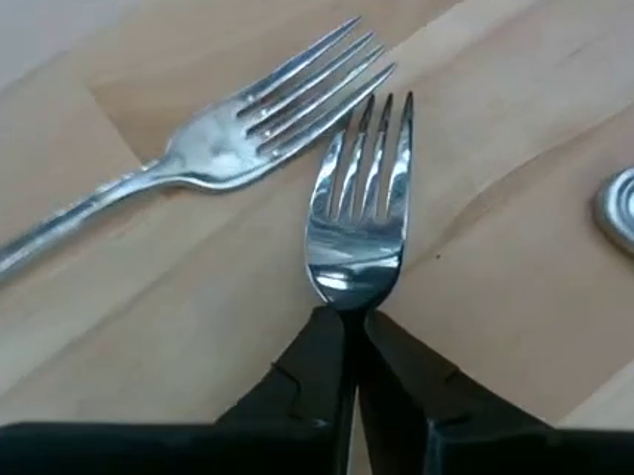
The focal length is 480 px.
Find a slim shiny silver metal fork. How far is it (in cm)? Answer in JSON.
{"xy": [354, 238], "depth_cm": 10.6}
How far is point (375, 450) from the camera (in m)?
0.082
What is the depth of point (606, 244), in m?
0.113
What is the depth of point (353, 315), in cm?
10.2
